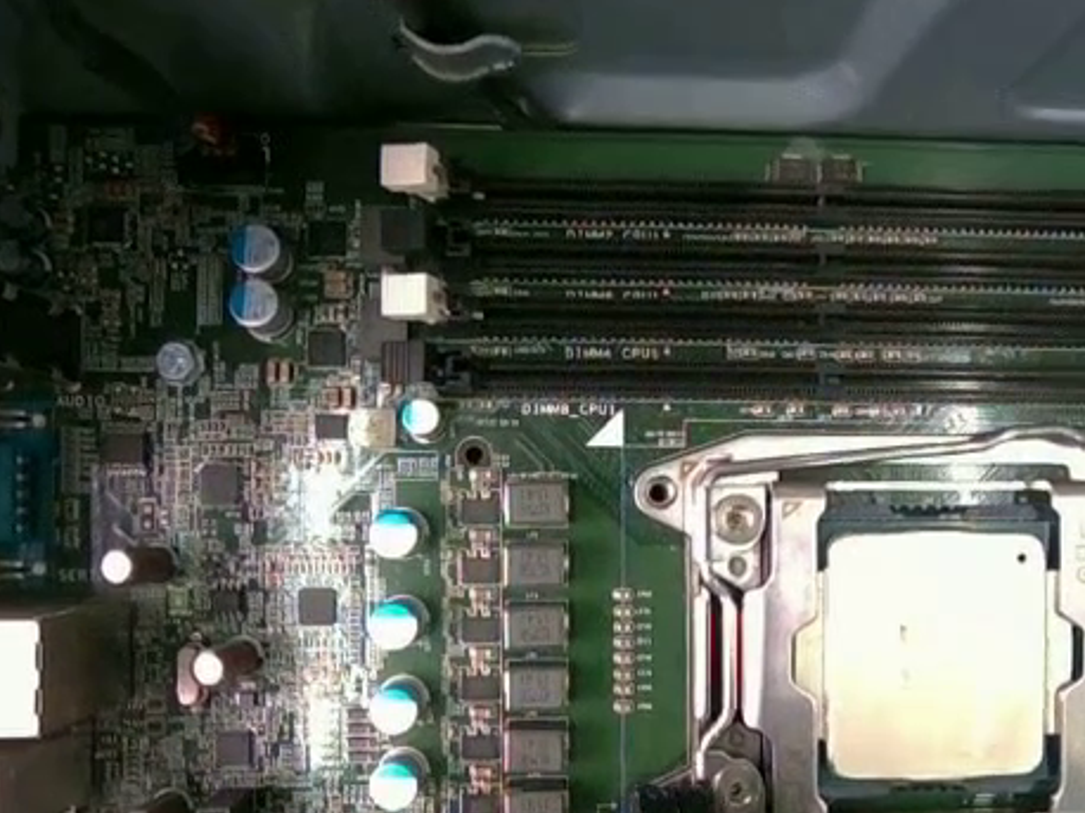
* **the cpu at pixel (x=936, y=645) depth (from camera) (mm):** 161
